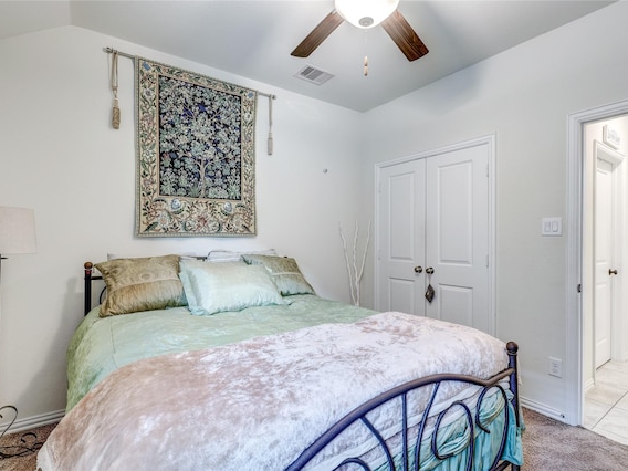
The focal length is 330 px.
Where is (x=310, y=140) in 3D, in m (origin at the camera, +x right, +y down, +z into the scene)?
(-0.04, -1.00, 3.54)

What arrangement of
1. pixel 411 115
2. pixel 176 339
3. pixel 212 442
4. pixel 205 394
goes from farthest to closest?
pixel 411 115 > pixel 176 339 > pixel 205 394 > pixel 212 442

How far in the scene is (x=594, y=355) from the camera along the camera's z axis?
269 centimetres

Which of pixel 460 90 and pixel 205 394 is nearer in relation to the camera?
pixel 205 394

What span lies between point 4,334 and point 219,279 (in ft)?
4.48

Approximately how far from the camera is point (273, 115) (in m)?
3.28

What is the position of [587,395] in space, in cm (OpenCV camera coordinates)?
(218, 127, 260)

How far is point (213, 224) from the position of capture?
286 cm

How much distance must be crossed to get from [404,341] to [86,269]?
212 centimetres

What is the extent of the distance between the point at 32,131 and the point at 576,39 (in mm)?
3642

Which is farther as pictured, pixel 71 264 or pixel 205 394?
pixel 71 264

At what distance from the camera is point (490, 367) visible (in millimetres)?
1421

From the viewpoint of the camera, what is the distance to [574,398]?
2179 millimetres

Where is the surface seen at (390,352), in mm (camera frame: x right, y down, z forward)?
(288, 435, 1239)

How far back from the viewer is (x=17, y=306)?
218 cm

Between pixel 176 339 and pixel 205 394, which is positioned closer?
pixel 205 394

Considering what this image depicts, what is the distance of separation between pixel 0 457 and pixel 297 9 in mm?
3120

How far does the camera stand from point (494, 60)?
2637mm

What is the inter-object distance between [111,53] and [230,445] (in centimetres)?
280

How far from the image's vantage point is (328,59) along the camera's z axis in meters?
2.74

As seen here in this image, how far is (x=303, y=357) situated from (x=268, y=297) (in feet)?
3.56

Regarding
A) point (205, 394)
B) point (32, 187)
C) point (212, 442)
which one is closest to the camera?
point (212, 442)

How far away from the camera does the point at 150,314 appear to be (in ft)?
6.46
